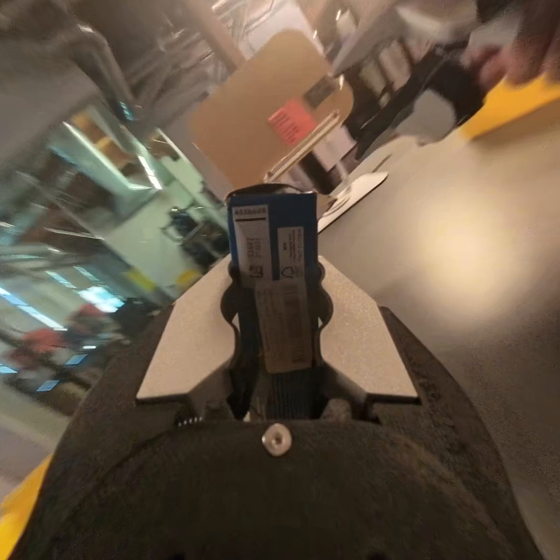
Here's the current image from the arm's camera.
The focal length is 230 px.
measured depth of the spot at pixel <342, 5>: 3532 millimeters
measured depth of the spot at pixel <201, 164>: 3831 millimeters
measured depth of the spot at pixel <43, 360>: 1328 millimeters
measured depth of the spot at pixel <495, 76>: 174 millimeters
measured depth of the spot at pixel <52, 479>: 47 millimeters
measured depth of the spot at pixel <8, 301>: 4058 millimeters
